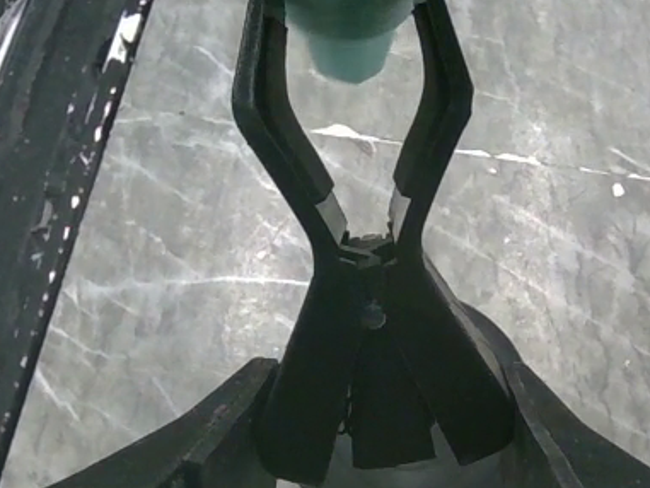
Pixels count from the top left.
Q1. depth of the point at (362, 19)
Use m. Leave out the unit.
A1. 0.118

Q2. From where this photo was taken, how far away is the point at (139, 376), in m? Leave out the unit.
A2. 0.346

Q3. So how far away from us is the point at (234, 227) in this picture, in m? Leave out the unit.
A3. 0.366

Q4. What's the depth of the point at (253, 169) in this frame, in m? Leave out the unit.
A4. 0.376

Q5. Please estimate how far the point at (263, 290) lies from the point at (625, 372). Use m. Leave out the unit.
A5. 0.170

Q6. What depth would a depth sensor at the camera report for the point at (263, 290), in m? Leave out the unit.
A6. 0.353

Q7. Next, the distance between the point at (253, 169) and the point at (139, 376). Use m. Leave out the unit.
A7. 0.113

